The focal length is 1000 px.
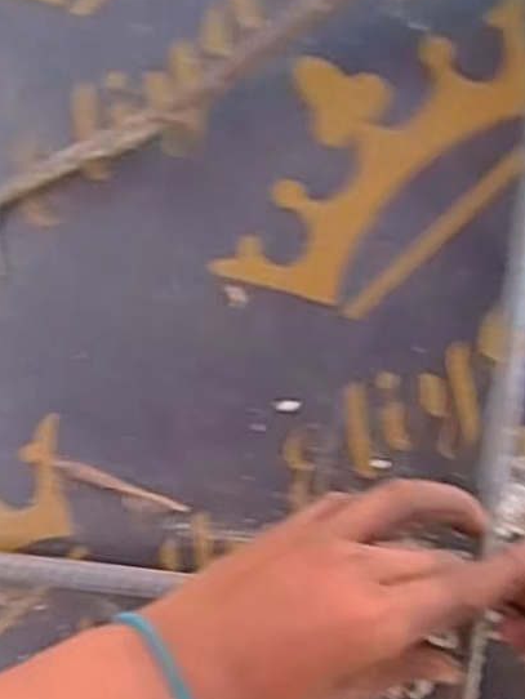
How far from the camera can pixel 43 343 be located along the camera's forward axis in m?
0.45

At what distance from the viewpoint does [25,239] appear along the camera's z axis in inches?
17.93

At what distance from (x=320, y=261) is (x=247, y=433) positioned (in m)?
0.08

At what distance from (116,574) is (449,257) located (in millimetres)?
202

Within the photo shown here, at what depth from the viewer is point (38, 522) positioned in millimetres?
455

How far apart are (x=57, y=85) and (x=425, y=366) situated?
20.3 centimetres

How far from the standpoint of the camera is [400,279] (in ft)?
1.44

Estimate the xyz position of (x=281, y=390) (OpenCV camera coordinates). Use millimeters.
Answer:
(9, 19, 443)

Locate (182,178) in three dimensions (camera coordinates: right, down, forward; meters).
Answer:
(-0.035, -0.073, 0.448)

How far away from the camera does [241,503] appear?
443 millimetres

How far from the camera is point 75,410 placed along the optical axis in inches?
17.75

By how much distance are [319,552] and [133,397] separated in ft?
0.45

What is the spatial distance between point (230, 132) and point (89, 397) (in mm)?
132

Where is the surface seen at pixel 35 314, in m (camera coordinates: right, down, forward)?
(-0.102, -0.015, 0.454)

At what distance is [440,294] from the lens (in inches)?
17.13

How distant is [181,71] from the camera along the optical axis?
449 millimetres

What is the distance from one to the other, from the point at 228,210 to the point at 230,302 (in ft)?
0.13

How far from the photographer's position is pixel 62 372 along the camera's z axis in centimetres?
45.2
